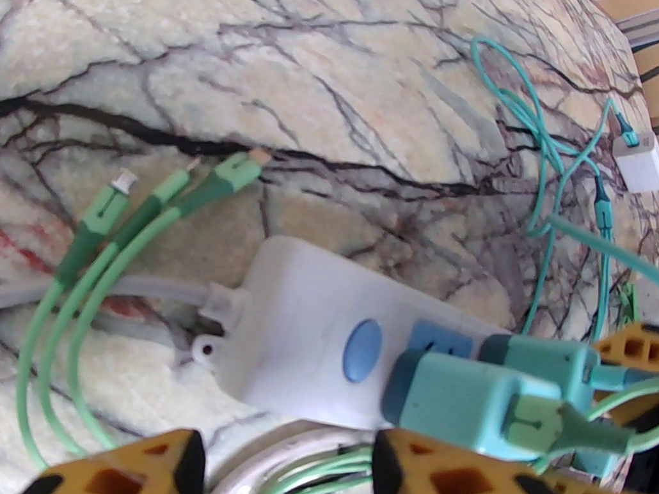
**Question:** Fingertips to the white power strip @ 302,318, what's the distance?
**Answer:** approximately 0.033 metres

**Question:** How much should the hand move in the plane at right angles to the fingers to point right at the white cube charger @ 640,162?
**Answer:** right by 0.335 metres, up by 0.016 metres

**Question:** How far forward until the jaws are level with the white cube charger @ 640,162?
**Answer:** approximately 0.207 metres

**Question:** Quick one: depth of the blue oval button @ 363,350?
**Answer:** approximately 0.120 metres

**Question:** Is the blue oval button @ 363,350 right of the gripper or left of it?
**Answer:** right

